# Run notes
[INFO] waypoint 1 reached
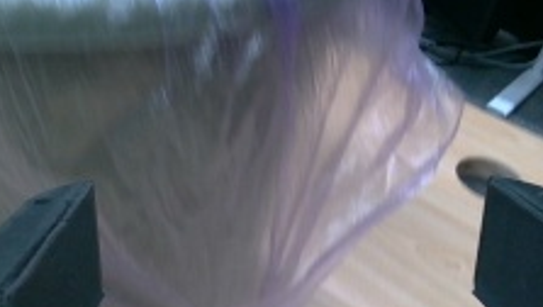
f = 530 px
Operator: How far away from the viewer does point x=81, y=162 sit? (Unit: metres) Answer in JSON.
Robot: {"result_m": 0.132}
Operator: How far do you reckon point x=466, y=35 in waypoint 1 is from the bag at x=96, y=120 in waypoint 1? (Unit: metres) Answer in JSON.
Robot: {"result_m": 1.823}
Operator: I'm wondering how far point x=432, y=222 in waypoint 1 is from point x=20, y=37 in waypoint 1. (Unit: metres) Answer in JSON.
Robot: {"result_m": 0.301}
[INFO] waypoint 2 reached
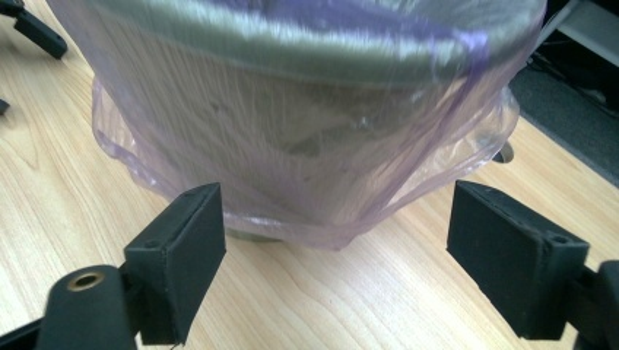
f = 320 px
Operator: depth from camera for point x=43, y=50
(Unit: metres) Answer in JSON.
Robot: {"result_m": 0.312}
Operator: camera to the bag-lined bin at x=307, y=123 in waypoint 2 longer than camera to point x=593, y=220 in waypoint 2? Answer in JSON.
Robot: {"result": false}
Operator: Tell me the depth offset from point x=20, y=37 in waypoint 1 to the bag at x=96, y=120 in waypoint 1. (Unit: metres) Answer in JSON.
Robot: {"result_m": 0.020}
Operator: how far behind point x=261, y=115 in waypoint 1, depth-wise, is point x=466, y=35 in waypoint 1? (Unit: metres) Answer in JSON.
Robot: {"result_m": 1.640}
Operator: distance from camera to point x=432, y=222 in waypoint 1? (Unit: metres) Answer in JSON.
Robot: {"result_m": 0.352}
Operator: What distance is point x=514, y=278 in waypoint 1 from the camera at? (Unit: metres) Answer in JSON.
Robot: {"result_m": 0.090}
